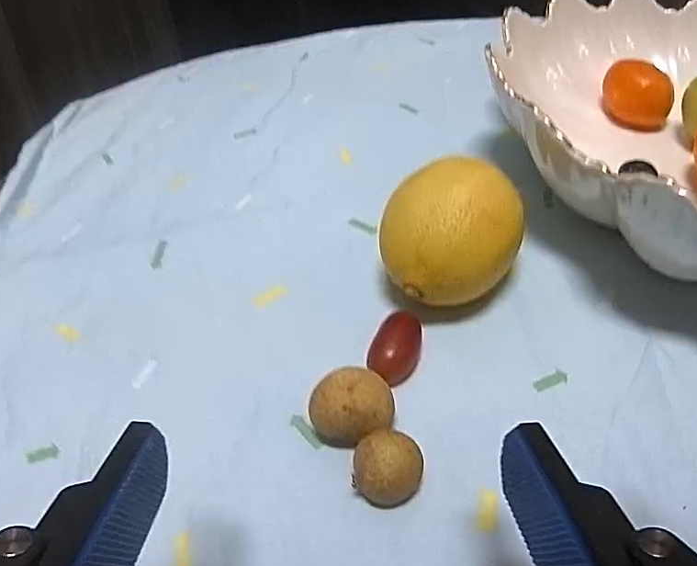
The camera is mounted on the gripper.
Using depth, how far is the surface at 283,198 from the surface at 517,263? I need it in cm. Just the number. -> 12.1
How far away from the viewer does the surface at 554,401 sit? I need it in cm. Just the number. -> 18.8
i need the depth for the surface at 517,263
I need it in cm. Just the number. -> 23.9
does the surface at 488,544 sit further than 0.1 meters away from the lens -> Yes.
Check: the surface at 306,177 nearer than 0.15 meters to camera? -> No.
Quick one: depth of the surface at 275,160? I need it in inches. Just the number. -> 12.2
